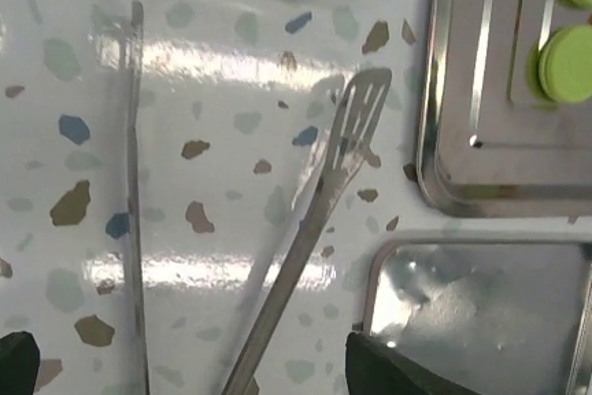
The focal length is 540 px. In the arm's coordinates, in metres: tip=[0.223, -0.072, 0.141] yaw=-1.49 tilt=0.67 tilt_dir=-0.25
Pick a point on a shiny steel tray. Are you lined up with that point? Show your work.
Shiny steel tray: pixel (500, 152)
Spot straight below the gripper: (132, 245)
Offset right in the image ~ 0.226 m
Offset up in the image ~ 0.048 m
Image right, in the arm's axes = (cos(yaw), sin(yaw)) = (cos(-1.49), sin(-1.49)) = (0.081, -0.997)
Image up, in the arm's axes = (-sin(yaw), cos(yaw)) = (0.997, 0.081)
Move = offset right * image right + offset up * image up = 0.226 * (0.081, -0.997) + 0.048 * (0.997, 0.081) = (0.066, -0.221) m
New position = tip + move = (0.223, -0.072) + (0.066, -0.221) = (0.289, -0.293) m
Length of the move = sqrt(0.066**2 + (-0.221)**2) = 0.231 m
Lined up (within 0.02 m)? 0.231 >= 0.02, so no
